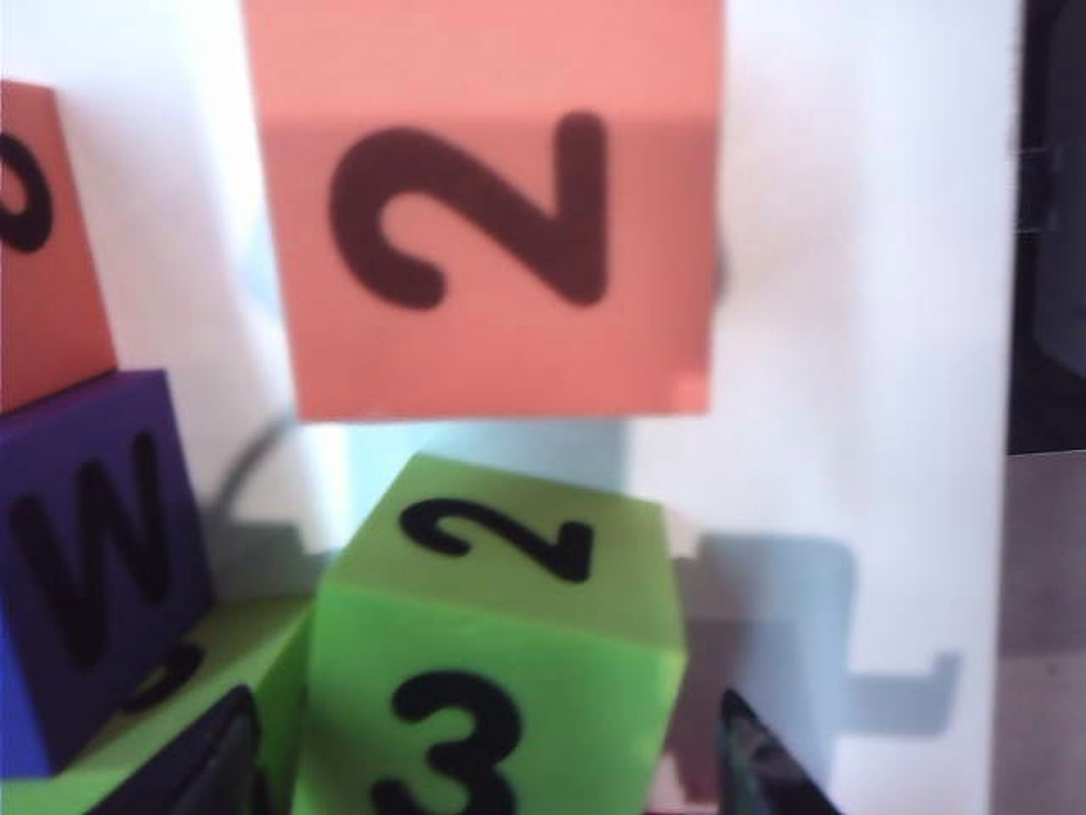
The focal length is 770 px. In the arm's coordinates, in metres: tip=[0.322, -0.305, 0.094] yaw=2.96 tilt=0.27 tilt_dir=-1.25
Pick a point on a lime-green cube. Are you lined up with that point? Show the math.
Lime-green cube: at (492, 652)
Going straight down, the gripper lands at: (496, 677)
Error right in the picture ≈ 0.000 m
Error up in the picture ≈ 0.004 m
Picture right, in the arm's axes = (cos(yaw), sin(yaw)) = (cos(2.96), sin(2.96)) = (-0.984, 0.181)
Picture up, in the arm's axes = (-sin(yaw), cos(yaw)) = (-0.181, -0.984)
Move = error right × picture right + error up × picture up = 0.000 × (-0.984, 0.181) + 0.004 × (-0.181, -0.984) = (-0.001, -0.004) m
New position = tip + move = (0.322, -0.305) + (-0.001, -0.004) = (0.321, -0.309) m
Distance to move = √((-0.001)² + (-0.004)²) = 0.004 m
Lined up (within 0.02 m)? 0.004 < 0.02, so yes
